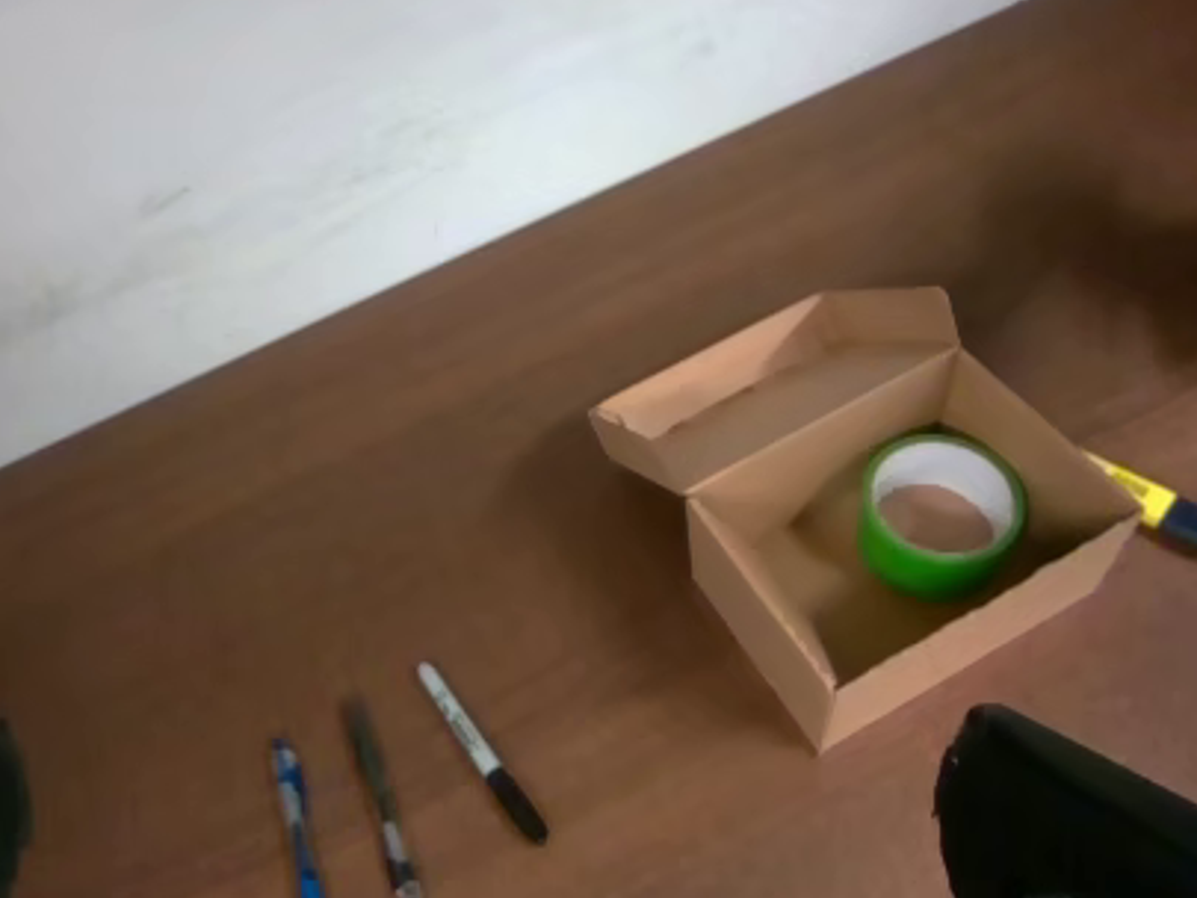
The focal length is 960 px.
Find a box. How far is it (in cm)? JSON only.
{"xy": [749, 429], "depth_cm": 59.6}
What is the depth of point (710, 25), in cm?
78.1
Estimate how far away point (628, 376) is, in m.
0.73
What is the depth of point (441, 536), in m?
0.68
